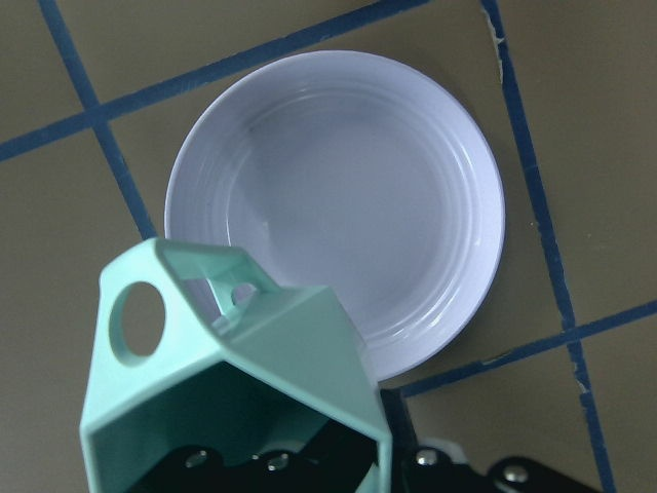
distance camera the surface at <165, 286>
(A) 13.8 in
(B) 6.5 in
(B) 6.5 in
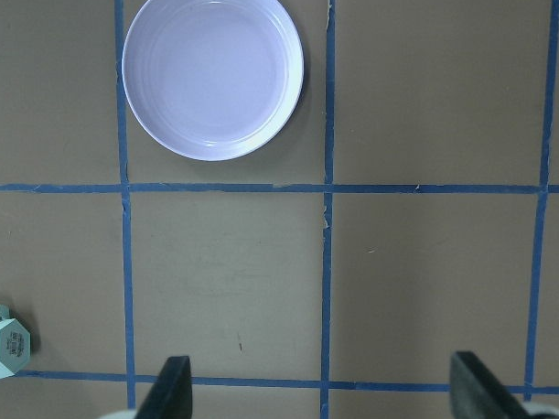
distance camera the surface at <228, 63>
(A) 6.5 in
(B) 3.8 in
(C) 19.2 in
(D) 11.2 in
(C) 19.2 in
